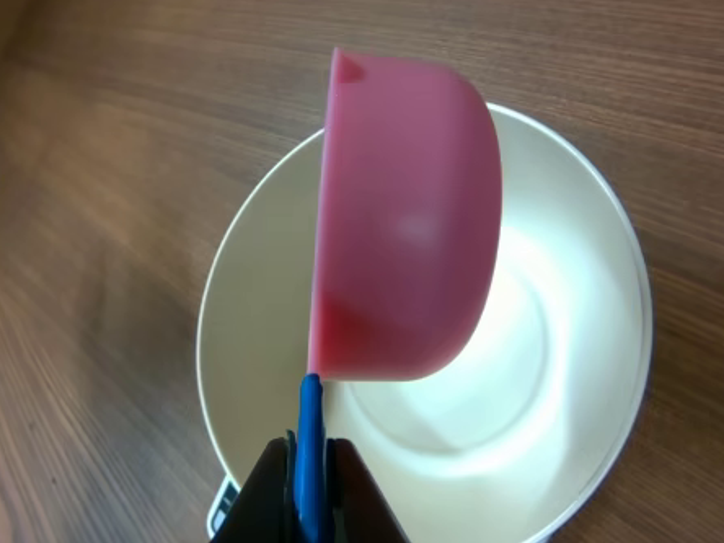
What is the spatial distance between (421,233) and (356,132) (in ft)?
0.075

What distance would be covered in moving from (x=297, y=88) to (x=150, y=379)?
23.9cm

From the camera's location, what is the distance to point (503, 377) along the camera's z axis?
0.807 feet

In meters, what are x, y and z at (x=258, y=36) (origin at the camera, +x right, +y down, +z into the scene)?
(-0.084, -0.190, 0.420)

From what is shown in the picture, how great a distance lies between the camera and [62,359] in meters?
0.438

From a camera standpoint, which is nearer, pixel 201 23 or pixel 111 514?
pixel 111 514

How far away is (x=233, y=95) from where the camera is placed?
1.366 ft

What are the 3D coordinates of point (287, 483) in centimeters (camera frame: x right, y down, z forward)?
(-1.1, 3.0, 7.4)

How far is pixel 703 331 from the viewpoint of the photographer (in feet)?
0.750

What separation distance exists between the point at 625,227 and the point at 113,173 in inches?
17.68

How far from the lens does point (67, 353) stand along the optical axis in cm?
43.8

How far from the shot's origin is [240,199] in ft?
1.251

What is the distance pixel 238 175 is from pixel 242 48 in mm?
119

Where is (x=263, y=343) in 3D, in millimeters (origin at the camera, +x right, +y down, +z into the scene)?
(-46, 33, 243)

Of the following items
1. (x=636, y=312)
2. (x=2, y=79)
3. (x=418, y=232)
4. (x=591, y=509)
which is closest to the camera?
(x=418, y=232)

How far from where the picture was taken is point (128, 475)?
364mm

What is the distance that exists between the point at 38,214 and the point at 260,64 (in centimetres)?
30.2

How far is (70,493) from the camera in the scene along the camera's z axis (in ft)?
1.274

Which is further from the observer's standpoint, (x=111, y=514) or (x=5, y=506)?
(x=5, y=506)

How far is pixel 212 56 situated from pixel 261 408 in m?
0.339

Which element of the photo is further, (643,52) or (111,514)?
(111,514)

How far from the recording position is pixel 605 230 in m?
0.172

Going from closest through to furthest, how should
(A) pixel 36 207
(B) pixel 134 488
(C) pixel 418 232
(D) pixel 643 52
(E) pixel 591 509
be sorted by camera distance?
(C) pixel 418 232 < (E) pixel 591 509 < (D) pixel 643 52 < (B) pixel 134 488 < (A) pixel 36 207
